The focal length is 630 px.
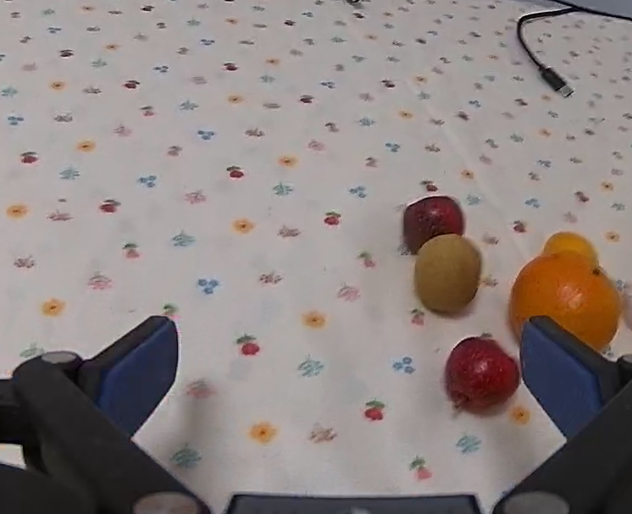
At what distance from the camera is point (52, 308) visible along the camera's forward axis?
198 millimetres

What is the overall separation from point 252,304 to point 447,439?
80 millimetres

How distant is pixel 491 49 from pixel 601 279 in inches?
9.89

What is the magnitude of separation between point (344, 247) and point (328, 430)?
8.1cm

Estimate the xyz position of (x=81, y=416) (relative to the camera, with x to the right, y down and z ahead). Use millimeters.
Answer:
(-33, 23, 84)

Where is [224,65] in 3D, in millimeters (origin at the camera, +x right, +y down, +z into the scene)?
(-50, -101, 323)

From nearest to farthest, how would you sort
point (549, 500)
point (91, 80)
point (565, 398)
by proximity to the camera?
1. point (549, 500)
2. point (565, 398)
3. point (91, 80)

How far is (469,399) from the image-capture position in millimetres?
197

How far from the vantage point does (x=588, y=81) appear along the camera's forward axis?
41.5 centimetres

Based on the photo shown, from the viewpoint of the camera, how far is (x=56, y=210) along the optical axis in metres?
0.228

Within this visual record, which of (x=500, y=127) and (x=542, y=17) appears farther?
(x=542, y=17)

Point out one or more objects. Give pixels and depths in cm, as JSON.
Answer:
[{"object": "dotted tablecloth", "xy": [105, 136], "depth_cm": 26.3}]

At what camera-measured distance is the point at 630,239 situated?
29.0 centimetres

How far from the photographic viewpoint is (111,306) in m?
0.205

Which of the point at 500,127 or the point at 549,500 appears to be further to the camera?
the point at 500,127

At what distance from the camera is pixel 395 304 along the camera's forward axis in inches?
9.14

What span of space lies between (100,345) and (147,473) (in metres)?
0.131

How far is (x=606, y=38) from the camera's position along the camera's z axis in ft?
1.614
